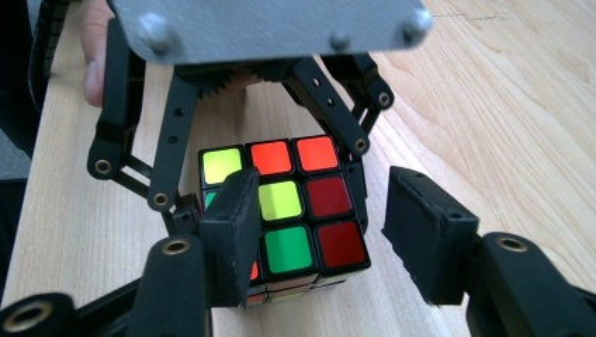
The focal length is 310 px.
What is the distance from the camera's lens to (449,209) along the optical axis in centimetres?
7.2

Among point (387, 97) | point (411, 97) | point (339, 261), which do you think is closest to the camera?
point (339, 261)

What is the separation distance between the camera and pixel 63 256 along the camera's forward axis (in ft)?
0.484

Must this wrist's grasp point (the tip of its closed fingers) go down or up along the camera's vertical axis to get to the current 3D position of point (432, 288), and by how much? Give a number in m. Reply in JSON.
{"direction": "down", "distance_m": 0.023}

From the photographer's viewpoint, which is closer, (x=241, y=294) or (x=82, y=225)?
(x=241, y=294)

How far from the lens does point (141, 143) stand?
183 mm

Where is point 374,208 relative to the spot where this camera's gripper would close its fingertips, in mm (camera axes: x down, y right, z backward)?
(17, 36, -67)

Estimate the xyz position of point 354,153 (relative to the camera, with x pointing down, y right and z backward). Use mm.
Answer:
(-6, 25, -133)

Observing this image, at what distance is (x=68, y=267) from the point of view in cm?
14.6

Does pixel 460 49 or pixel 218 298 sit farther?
pixel 460 49

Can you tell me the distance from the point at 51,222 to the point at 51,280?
3.0cm

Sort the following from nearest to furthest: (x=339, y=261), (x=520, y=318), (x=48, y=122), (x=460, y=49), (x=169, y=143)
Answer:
(x=520, y=318) → (x=339, y=261) → (x=169, y=143) → (x=48, y=122) → (x=460, y=49)

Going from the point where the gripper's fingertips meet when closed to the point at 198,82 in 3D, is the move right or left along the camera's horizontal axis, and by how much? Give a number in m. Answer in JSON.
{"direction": "left", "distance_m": 0.044}

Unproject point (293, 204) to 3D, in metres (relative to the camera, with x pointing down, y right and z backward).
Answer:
(0.011, -0.001, -0.096)

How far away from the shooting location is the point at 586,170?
212mm

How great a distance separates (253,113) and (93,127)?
3.85 inches

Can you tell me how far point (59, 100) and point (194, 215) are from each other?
0.161 meters

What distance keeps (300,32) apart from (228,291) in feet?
0.181

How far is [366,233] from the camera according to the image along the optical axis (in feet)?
0.562

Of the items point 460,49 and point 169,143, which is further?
point 460,49

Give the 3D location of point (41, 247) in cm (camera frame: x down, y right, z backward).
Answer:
(3.9, -12.5, -14.8)

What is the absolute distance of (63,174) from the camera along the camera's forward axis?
0.168 meters

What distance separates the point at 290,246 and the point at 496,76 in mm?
254

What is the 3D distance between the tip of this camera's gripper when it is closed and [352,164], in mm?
27

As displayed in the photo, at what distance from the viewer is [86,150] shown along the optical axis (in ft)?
0.580

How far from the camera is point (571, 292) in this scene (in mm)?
52

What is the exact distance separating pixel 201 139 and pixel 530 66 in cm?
28.1
